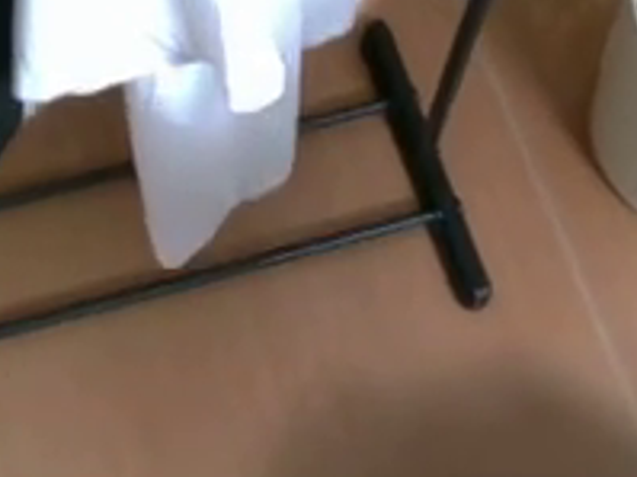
[request] How far away does point x=366, y=110 sit from the point where this was shot in meters? Leave out the unit.
[reply] 1.36
[request] How far from the camera would you say point x=296, y=414 is in meters? Leave out the unit.
[reply] 1.21
[request] Estimate depth: point x=612, y=404. [meters] Leave out the unit.
[reply] 1.24
[request] How far off is point x=33, y=193 from whoever took this picture in meters? Leave out the unit.
[reply] 1.29
[request] How far is point x=209, y=337 from me, looking through this camera in meters? Leave out the unit.
[reply] 1.24
[request] Give me the depth of point x=276, y=312. [meters] Leave out the unit.
[reply] 1.26
[request] At what distance from the camera does point x=286, y=353 appear in meters? Leave out the unit.
[reply] 1.24
